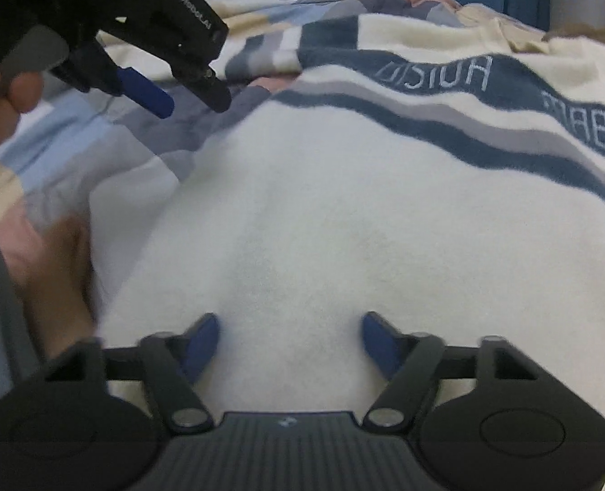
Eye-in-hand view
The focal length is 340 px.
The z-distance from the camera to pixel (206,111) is 14.6 inches.
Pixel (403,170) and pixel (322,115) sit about 3.8 inches from each other.
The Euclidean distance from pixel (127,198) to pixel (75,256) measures 2.7 inches.
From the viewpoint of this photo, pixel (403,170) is 8.4 inches away.
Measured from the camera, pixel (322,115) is 10.6 inches away.
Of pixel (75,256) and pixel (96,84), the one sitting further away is pixel (75,256).
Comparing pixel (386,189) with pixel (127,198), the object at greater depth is pixel (127,198).
